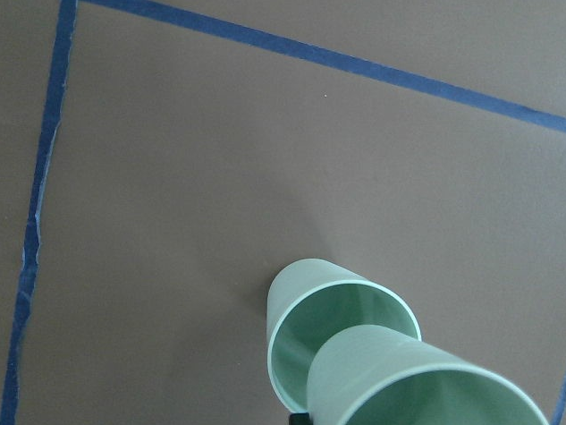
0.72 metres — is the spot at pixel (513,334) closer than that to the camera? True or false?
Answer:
True.
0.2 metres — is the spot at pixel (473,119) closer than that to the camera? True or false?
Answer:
False.
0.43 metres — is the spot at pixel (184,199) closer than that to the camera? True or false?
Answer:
True.
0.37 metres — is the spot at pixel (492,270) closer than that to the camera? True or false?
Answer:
True.
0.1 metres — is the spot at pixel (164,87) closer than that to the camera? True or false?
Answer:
False.
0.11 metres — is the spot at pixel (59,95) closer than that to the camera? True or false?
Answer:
False.
